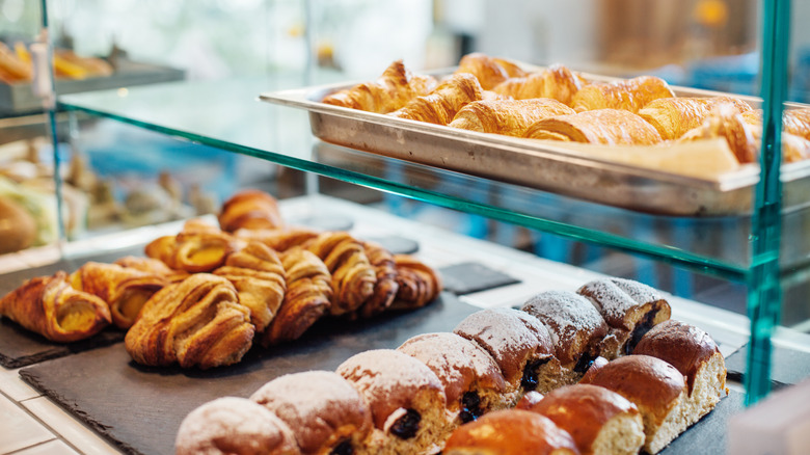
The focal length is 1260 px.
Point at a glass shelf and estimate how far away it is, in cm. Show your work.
Location: (417, 180)
Edge pixels: (59, 97), (802, 263)
Size in the image = √((802 - 59)² + (263 - 97)²) = 761 px
Physical size ≈ 64.9 cm
Depth = focal length · physical size / size in the image = 1260 · 64.9 / 761 = 107.5 cm
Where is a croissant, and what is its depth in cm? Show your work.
Location: (596, 128)
Edge pixels: (529, 127), (656, 130)
Size in the image = √((656 - 529)² + (130 - 127)²) = 127 px
Physical size ≈ 10.2 cm
Depth = focal length · physical size / size in the image = 1260 · 10.2 / 127 = 101.2 cm
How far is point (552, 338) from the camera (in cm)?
121.5
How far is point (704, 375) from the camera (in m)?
1.17
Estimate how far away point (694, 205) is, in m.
0.90
